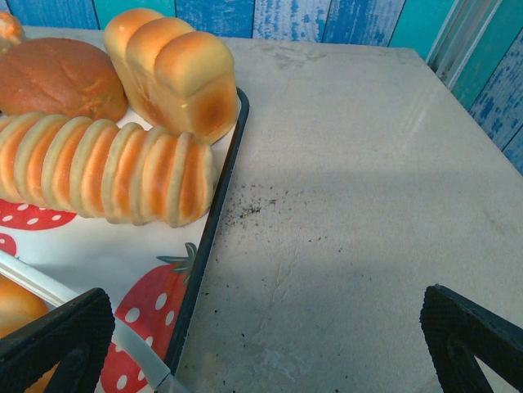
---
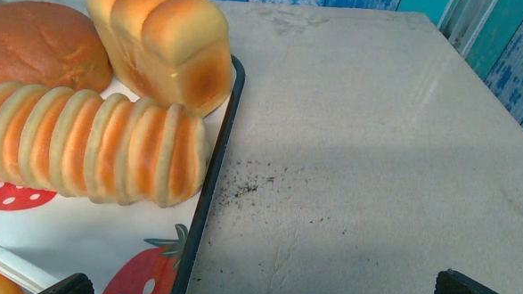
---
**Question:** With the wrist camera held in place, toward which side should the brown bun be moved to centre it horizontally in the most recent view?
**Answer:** Right

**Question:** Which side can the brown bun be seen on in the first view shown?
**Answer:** Left

